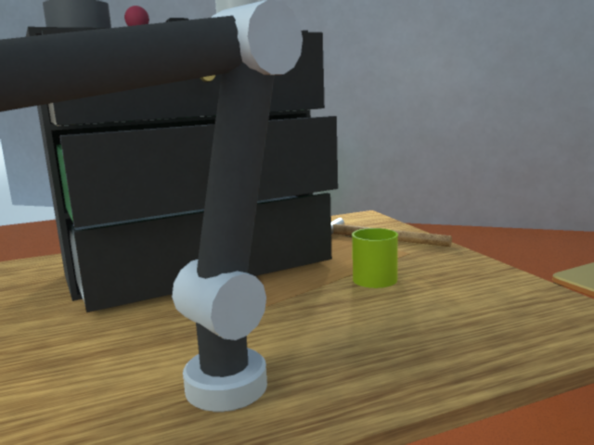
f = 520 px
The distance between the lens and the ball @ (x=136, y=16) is 91 centimeters.
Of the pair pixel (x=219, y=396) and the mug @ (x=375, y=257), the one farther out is the mug @ (x=375, y=257).
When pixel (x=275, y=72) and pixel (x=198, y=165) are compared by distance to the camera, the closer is pixel (x=275, y=72).
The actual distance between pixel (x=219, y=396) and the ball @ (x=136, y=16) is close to 68 centimeters.
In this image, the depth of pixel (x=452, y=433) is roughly 181 centimeters.
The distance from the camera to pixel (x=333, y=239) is 124 centimeters.
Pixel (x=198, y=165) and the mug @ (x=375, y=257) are 35 centimeters apart.
